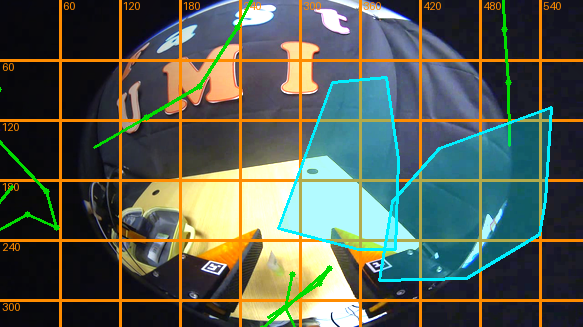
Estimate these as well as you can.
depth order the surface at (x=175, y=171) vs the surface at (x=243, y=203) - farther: surface at (x=175, y=171)
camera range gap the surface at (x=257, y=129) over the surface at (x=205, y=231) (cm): 25.8
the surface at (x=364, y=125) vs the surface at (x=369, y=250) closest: surface at (x=369, y=250)
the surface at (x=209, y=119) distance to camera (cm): 50.8
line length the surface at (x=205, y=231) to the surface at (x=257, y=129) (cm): 50.0
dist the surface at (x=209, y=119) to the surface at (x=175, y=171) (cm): 39.3
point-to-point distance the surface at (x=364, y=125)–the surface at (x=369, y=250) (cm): 73.0
